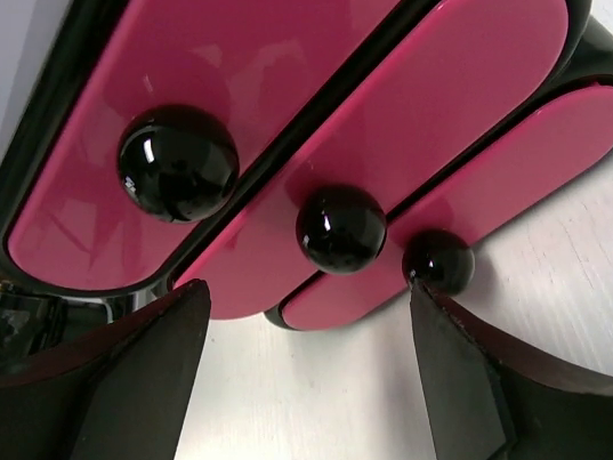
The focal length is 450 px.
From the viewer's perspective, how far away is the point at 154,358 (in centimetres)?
10.3

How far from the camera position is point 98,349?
8.7 cm

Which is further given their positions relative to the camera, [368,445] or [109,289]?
[368,445]

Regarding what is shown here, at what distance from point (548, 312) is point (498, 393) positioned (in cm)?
12.7

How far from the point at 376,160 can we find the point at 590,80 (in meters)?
0.077

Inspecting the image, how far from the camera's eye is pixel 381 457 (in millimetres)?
222

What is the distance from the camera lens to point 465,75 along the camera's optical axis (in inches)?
4.99

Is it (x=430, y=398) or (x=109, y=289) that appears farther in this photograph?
(x=109, y=289)

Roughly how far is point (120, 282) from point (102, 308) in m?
0.381

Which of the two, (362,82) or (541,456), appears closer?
(541,456)

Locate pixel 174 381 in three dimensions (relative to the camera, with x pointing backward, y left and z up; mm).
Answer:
(-115, 34, -39)

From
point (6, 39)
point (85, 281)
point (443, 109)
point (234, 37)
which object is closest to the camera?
point (234, 37)

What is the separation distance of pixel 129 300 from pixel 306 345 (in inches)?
11.96

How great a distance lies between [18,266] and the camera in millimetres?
157

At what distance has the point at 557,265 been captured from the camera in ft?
0.593

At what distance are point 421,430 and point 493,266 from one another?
86mm

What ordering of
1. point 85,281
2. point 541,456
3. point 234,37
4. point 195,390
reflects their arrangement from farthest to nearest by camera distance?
point 195,390, point 85,281, point 234,37, point 541,456

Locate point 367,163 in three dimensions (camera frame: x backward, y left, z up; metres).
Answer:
(-0.147, -0.020, 0.022)

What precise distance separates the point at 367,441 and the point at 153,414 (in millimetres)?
162

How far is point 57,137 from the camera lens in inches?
4.76

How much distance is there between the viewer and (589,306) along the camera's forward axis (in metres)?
0.167

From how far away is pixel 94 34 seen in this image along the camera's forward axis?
0.332 ft

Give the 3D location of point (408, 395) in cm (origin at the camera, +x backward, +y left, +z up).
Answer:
(-22.0, -5.1, -8.3)
